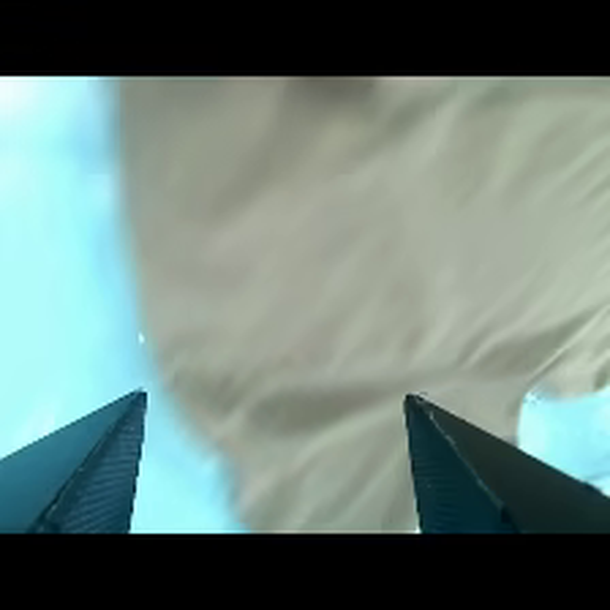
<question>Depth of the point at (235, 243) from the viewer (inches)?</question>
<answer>~9.0 inches</answer>
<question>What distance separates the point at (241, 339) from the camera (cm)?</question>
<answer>~25.6 centimetres</answer>
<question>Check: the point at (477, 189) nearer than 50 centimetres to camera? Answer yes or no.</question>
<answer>yes</answer>
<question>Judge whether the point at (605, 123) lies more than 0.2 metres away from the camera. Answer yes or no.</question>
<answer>yes</answer>
